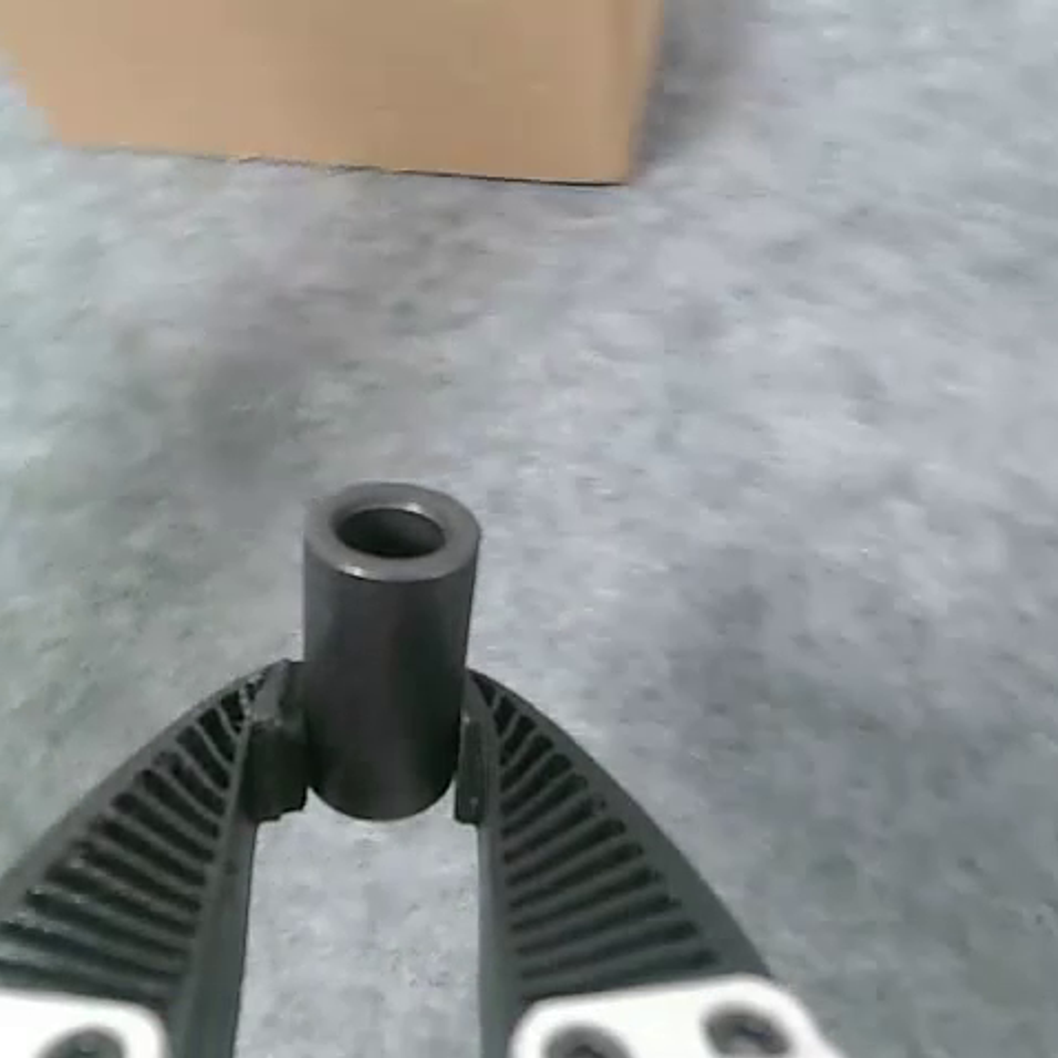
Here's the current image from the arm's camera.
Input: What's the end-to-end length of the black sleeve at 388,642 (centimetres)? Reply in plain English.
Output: About 4.2 cm.
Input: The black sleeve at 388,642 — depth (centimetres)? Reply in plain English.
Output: That's 11.1 cm.
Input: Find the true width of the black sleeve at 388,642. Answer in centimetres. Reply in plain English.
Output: My estimate is 1.9 cm.
